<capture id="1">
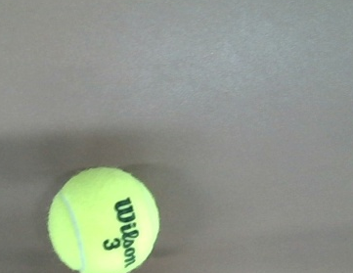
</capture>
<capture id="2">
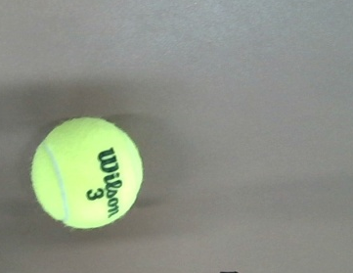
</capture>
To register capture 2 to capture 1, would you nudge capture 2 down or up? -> Down.
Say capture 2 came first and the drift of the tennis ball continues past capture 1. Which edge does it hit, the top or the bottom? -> The bottom.
